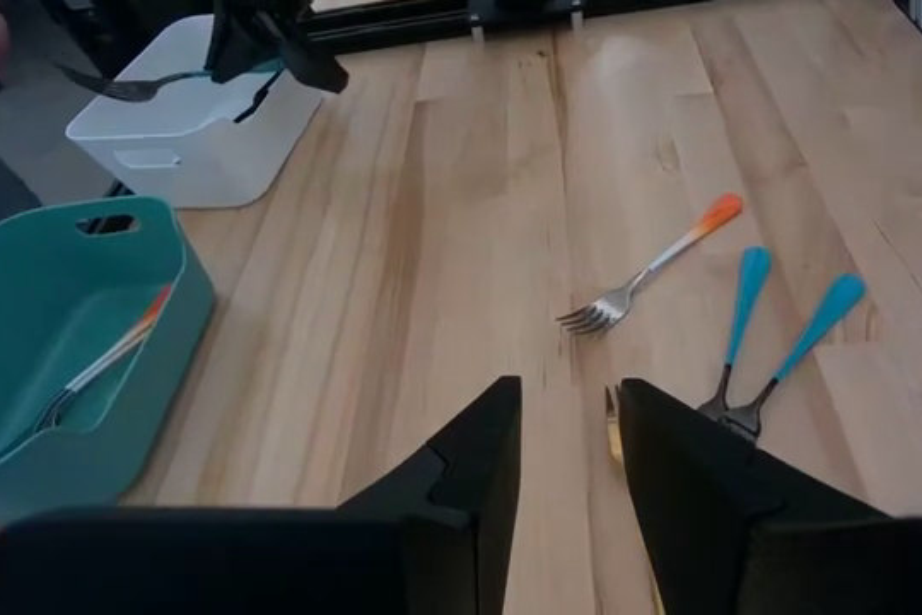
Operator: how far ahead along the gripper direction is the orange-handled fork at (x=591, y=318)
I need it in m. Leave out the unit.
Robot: 0.237
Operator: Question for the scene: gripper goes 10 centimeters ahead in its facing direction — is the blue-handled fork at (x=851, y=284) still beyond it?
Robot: yes
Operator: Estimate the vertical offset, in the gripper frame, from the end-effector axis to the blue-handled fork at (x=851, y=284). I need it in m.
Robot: down by 0.046
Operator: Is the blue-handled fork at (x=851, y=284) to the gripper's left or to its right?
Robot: right
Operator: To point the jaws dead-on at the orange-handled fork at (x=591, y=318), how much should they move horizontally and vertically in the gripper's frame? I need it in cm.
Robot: right by 2.9 and down by 7.0
